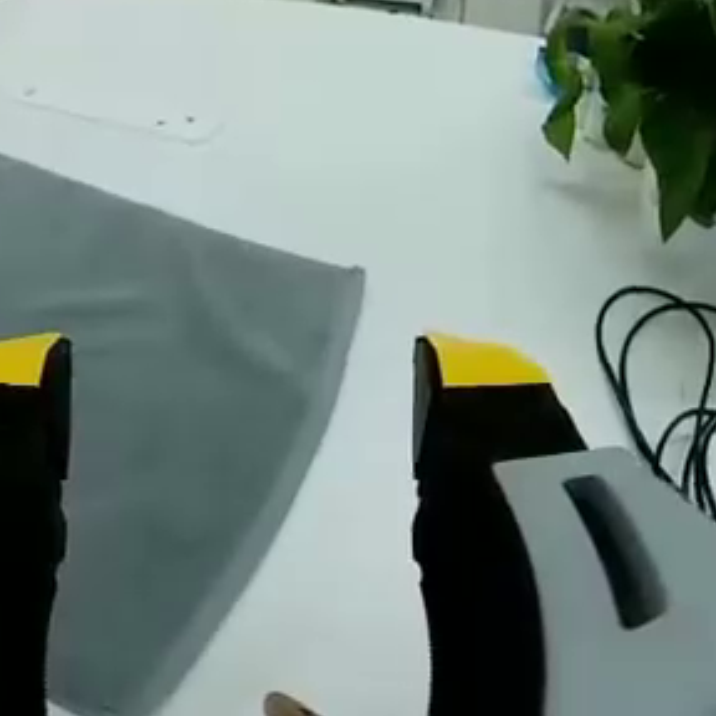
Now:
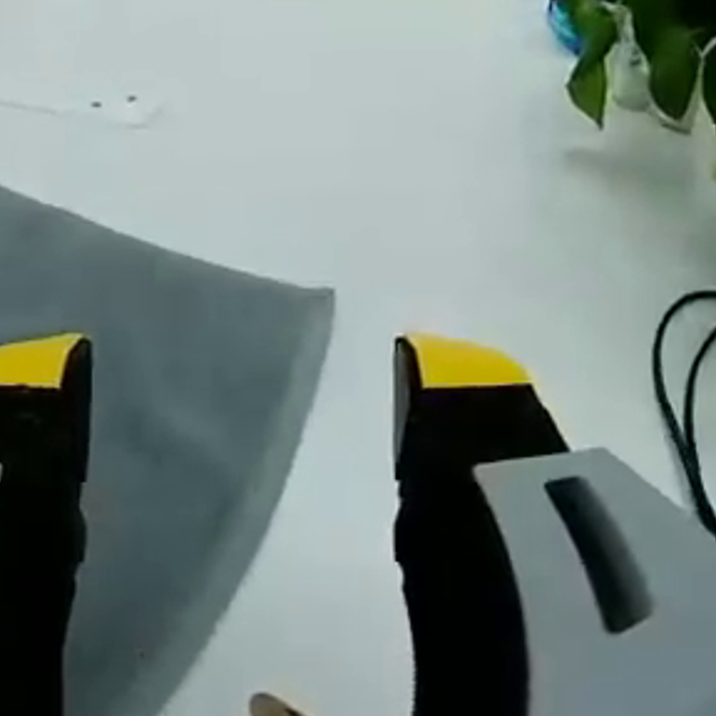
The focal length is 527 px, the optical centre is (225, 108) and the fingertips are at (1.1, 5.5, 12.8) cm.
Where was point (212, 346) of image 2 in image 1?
[274, 310]
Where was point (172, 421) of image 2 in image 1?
[244, 362]
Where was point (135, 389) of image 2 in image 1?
[217, 340]
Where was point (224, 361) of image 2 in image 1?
[284, 320]
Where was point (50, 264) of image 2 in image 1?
[141, 249]
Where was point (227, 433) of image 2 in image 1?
[289, 370]
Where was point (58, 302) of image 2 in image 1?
[151, 277]
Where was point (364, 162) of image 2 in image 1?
[383, 181]
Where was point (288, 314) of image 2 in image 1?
[327, 287]
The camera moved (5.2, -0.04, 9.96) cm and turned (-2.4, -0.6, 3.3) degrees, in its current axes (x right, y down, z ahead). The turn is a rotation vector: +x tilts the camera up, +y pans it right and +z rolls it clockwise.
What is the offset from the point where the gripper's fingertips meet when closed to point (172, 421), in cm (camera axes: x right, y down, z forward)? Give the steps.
Match in image 1: (244, 362)
Lens distortion: too large to triangulate
Depth by eye ≈ 20.3 cm
Right of the camera ≈ -2.3 cm
Down from the camera ≈ 13.9 cm
From the fingertips = (right, down, depth) - fingertips = (-2.3, 13.9, 20.3) - (1.1, 5.5, 12.8) = (-3.4, 8.4, 7.5) cm
Would closing now pinch that exact spot? no
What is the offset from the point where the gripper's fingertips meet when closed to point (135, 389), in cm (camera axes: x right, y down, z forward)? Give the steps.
Match in image 1: (217, 340)
Lens distortion: too large to triangulate
Depth by eye ≈ 21.9 cm
Right of the camera ≈ -4.2 cm
Down from the camera ≈ 13.2 cm
From the fingertips = (right, down, depth) - fingertips = (-4.2, 13.2, 21.9) - (1.1, 5.5, 12.8) = (-5.3, 7.7, 9.1) cm
Would closing now pinch that exact spot? no
